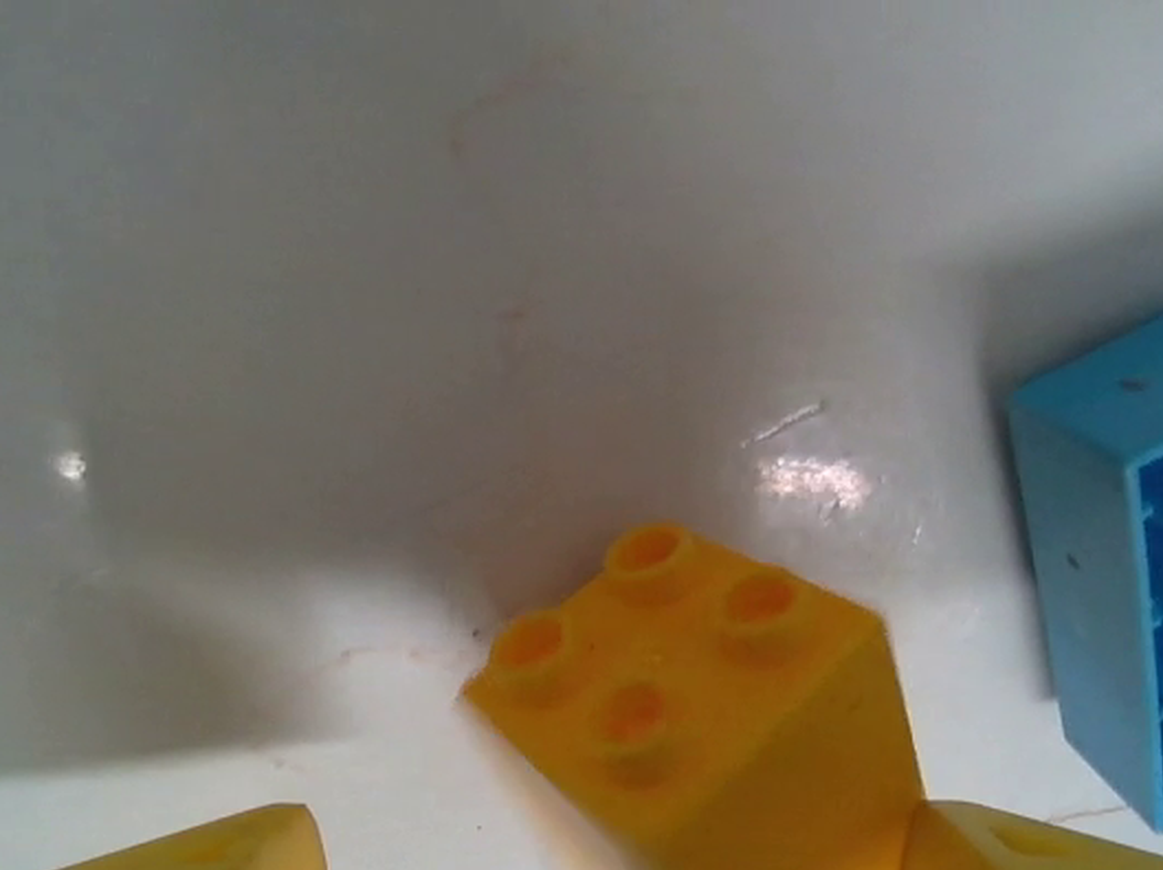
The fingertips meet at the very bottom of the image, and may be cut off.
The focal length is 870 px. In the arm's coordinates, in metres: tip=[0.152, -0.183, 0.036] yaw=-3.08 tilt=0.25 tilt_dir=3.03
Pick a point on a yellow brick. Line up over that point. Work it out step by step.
Yellow brick: pixel (695, 770)
Spot straight below the gripper: (611, 847)
Gap right in the image ≈ 0.004 m
Gap up in the image ≈ 0.023 m
Image right, in the arm's axes = (cos(yaw), sin(yaw)) = (cos(-3.08), sin(-3.08)) = (-0.998, -0.062)
Image up, in the arm's axes = (-sin(yaw), cos(yaw)) = (0.062, -0.998)
Move = gap right × image right + gap up × image up = 0.004 × (-0.998, -0.062) + 0.023 × (0.062, -0.998) = (-0.003, -0.023) m
Target = tip + move = (0.152, -0.183) + (-0.003, -0.023) = (0.149, -0.206) m
Length of the move = √((-0.003)² + (-0.023)²) = 0.023 m
Lined up already (within 0.02 m)? 0.023 ≥ 0.02, so no
